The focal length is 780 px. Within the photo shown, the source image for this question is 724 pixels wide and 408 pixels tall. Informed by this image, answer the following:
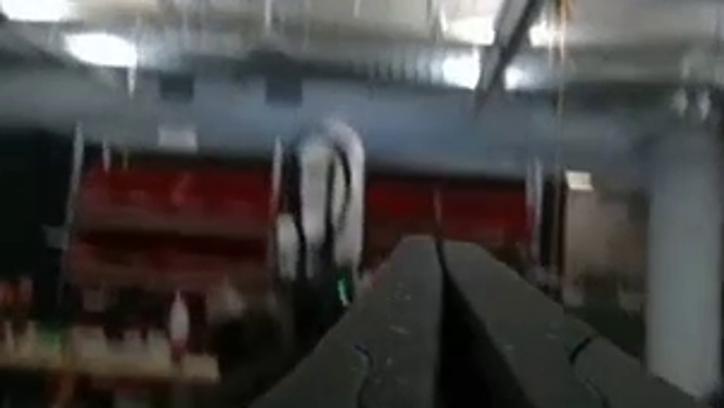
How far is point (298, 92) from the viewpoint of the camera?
4.797 m

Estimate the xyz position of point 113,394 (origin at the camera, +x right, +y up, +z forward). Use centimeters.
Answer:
(-98.9, -75.5, 317.6)

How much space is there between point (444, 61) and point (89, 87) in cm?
219.4

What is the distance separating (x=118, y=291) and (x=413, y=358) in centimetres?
376.2

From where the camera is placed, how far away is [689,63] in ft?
15.076

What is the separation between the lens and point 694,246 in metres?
4.438

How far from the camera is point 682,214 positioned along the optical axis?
4469 mm

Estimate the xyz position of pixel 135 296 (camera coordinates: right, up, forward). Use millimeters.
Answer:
(-1042, -420, 3636)

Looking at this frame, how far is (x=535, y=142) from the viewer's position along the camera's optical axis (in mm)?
4626

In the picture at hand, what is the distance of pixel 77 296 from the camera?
3.633m

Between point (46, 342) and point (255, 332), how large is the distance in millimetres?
2925

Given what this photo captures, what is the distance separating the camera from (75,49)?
4.795 meters

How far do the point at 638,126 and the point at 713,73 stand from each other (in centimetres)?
56.8

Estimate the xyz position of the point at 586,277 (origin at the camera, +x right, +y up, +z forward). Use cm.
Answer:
(128.9, -41.5, 447.8)

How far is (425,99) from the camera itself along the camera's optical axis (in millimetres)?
4743

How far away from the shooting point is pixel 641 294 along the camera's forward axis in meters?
4.433
